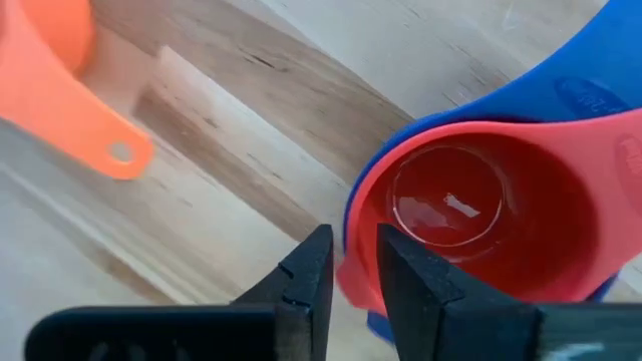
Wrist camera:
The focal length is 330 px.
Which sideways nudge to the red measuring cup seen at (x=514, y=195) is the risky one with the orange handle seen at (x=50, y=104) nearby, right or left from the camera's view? left
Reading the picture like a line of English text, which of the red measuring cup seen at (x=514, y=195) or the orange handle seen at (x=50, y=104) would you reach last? the red measuring cup
